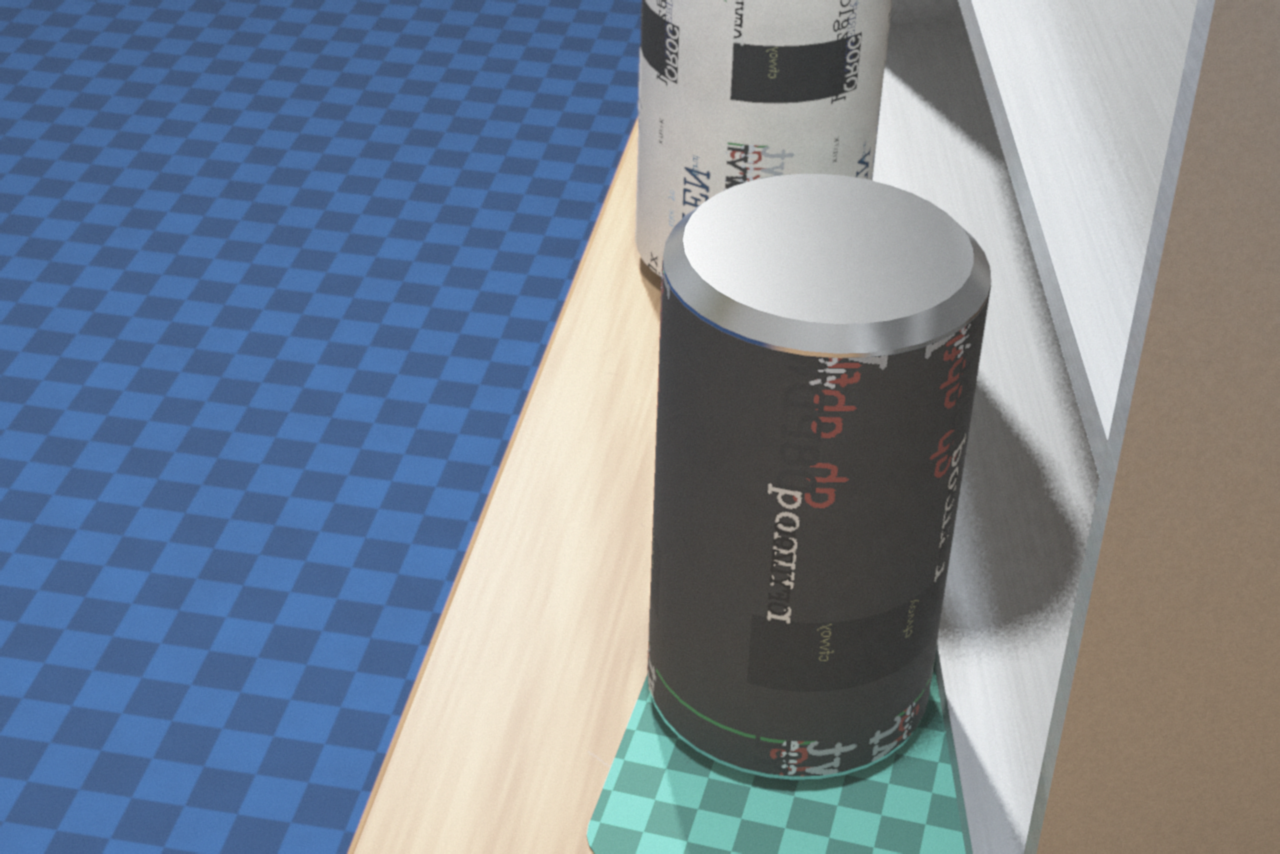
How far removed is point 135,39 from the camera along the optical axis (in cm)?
262.9

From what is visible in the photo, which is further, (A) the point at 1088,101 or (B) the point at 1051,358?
(B) the point at 1051,358

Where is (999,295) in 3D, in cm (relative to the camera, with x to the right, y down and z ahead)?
(10.8, -4.0, 60.1)

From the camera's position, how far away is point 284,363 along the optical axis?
203.2 centimetres

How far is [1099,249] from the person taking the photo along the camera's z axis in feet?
1.186

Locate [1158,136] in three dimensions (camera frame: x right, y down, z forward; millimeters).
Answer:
(103, -58, 398)

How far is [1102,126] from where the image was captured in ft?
1.314

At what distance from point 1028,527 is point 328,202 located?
6.119ft

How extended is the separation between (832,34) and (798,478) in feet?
0.648

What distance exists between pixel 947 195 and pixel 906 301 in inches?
10.89

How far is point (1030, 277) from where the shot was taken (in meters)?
0.610

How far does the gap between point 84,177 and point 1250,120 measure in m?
2.199

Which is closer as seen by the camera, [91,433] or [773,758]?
[773,758]

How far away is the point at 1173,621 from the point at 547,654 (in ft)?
0.627

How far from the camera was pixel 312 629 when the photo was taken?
1709 millimetres

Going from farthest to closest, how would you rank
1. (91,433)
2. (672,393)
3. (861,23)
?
(91,433)
(861,23)
(672,393)

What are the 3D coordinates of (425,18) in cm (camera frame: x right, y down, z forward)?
(-29.1, -55.4, 270.3)

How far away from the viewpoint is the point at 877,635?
0.421 meters

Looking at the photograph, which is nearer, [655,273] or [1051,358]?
[1051,358]

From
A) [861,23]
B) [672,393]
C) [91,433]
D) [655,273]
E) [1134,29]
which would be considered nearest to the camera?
[672,393]

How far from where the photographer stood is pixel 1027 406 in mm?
555

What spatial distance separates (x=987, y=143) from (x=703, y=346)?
1.053 ft

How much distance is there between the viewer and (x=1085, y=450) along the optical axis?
539mm
